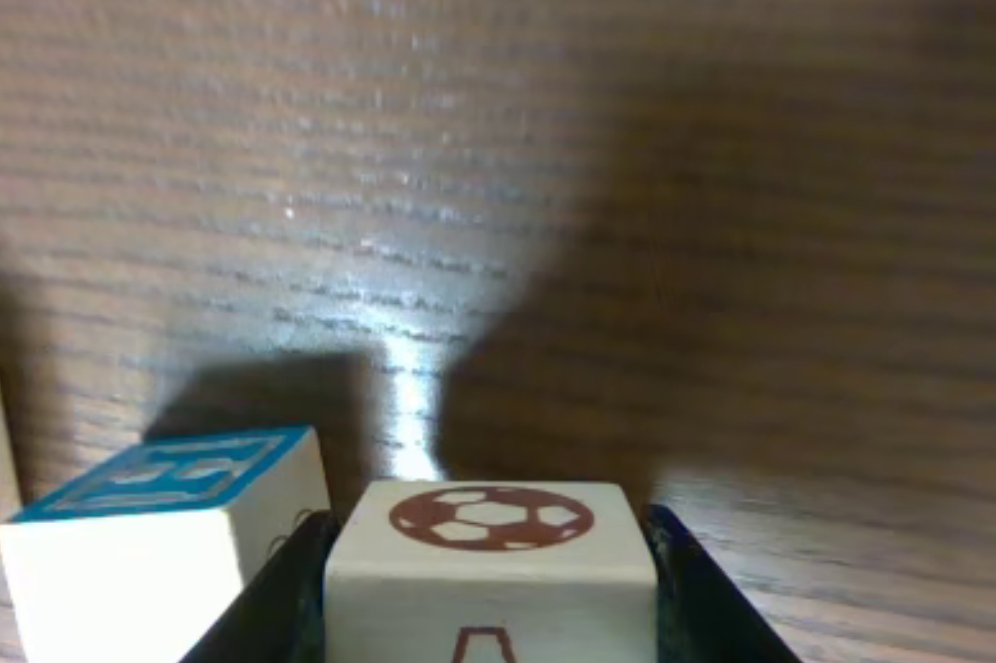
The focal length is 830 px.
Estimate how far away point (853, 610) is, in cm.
10.9
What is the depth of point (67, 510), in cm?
9.8
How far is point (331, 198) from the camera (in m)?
0.115
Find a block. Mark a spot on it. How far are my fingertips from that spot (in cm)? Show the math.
Where the fingertips would meet: at (474, 583), depth ≈ 9.5 cm
Block: at (487, 574), depth ≈ 7.6 cm
Ahead = object depth − fingertip depth = 7.6 − 9.5 = -1.9 cm
Right of the fingertips ≈ 0.1 cm
Down from the fingertips ≈ -0.8 cm
Total distance = √(ahead² + right² + down²) = √((-1.9)² + 0.1² + (-0.8)²) = 2.1 cm
